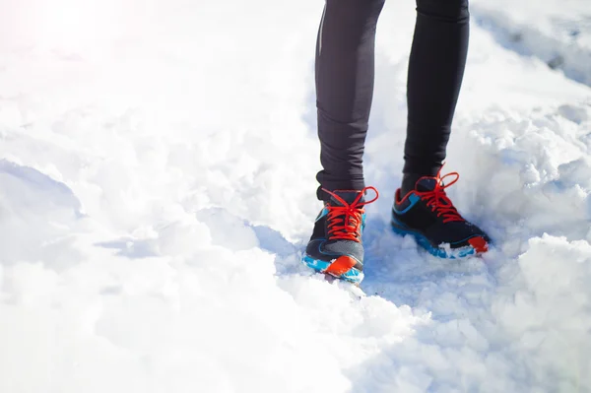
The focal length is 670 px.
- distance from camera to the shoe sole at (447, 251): 4 feet
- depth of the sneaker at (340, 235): 4 feet
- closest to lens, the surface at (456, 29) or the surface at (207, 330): the surface at (207, 330)
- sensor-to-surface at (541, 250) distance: 4 feet
